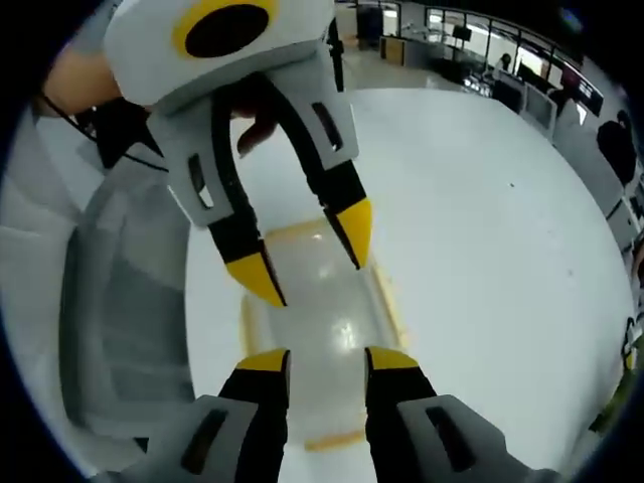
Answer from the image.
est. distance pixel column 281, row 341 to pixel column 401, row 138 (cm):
40.6
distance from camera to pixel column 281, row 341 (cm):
20.5
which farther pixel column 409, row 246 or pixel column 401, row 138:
pixel column 401, row 138
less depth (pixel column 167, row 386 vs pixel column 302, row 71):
pixel column 302, row 71
